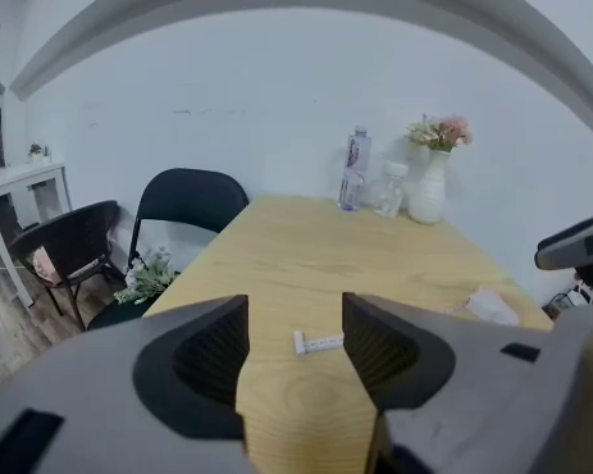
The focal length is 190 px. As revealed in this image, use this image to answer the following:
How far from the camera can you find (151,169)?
2.053 ft

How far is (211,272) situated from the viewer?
10.67 inches

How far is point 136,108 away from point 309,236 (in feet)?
2.695

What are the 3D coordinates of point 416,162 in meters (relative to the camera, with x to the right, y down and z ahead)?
(0.372, -0.218, 0.505)

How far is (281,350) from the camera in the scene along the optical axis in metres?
0.186

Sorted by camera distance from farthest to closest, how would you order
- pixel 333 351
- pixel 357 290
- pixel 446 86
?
1. pixel 446 86
2. pixel 357 290
3. pixel 333 351

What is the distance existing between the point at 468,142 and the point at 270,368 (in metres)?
0.595

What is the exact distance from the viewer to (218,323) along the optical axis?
0.233ft

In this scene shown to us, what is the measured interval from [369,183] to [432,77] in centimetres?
38.7

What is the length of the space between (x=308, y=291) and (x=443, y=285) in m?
0.225

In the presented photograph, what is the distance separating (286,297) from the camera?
0.812 feet

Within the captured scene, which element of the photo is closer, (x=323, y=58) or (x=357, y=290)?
(x=357, y=290)

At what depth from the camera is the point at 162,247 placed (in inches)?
24.79

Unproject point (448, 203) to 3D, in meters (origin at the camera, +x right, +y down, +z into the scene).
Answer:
(0.517, -0.097, 0.549)

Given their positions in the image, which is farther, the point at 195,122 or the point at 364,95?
the point at 195,122

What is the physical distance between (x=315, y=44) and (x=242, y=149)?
39.0 cm

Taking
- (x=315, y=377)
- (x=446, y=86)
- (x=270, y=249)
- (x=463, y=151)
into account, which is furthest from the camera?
(x=463, y=151)

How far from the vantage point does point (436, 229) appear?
1.492 ft

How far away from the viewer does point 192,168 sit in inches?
23.67

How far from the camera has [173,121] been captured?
0.529m

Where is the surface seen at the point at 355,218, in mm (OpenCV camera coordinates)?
(152, -46, 485)

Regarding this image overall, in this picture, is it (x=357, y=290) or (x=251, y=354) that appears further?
(x=357, y=290)

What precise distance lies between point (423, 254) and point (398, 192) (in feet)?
0.602
